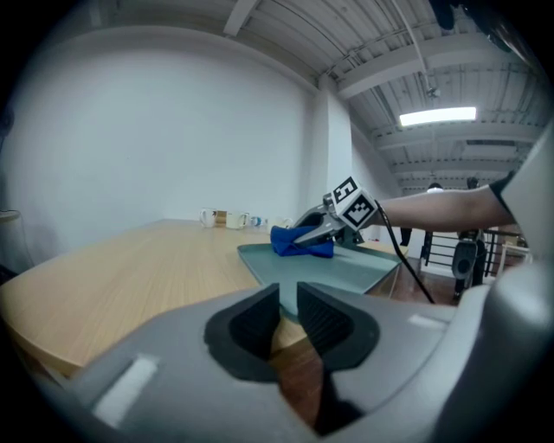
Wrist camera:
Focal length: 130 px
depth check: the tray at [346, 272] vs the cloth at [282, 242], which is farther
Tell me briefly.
Farther: the cloth
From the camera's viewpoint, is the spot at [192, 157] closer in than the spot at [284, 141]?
Yes.
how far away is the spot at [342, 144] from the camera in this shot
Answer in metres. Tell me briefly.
1.316 m.
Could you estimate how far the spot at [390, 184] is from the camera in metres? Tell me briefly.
I'd say 3.095 m.
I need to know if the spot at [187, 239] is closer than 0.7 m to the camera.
Yes.
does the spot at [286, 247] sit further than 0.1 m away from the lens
Yes.
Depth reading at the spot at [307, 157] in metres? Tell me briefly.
Roughly 1.340 m.
